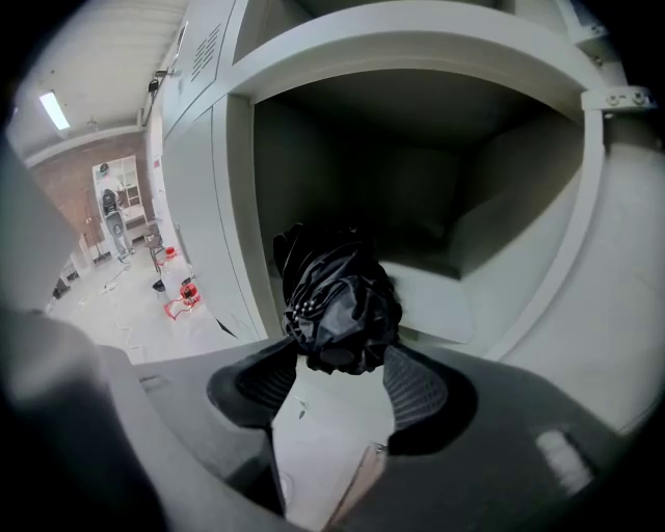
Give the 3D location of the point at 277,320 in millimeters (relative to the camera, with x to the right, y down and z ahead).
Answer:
(-90, 94, 234)

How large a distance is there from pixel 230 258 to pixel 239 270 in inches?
0.78

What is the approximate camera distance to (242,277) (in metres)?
0.18

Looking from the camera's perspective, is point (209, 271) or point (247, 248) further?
point (209, 271)

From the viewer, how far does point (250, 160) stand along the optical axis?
0.12m

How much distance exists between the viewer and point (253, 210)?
0.15 meters

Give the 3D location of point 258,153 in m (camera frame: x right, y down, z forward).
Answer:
(-0.080, -0.115, 0.137)

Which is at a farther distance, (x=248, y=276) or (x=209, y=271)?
(x=209, y=271)

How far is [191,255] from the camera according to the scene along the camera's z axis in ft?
0.84

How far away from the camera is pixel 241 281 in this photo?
7.23 inches

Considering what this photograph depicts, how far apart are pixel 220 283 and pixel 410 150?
49.6 centimetres

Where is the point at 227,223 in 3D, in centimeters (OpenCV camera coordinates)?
(-11.4, -4.0, 14.6)

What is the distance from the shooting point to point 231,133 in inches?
3.92

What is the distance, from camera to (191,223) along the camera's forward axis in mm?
198

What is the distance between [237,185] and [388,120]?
0.854 feet

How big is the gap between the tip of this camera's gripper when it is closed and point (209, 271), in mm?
251

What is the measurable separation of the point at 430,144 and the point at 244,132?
37.4 cm

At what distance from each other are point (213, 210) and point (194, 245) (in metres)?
0.14

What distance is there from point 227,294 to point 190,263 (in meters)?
0.16

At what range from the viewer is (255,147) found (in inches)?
5.16

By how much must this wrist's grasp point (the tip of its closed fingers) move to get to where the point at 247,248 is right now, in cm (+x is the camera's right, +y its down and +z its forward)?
(-8.8, -6.7, 5.3)

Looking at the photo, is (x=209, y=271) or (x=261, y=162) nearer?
(x=261, y=162)

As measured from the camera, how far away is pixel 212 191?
0.14 m
